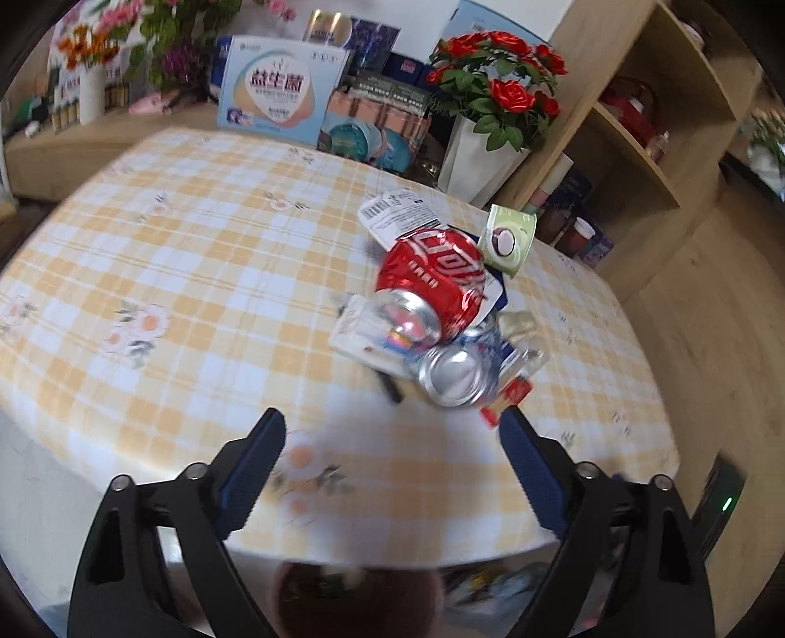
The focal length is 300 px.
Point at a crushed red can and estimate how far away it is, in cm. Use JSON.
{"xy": [437, 264], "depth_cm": 26.9}
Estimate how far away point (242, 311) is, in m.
0.248
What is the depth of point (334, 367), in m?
0.252
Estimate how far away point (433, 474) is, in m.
0.225
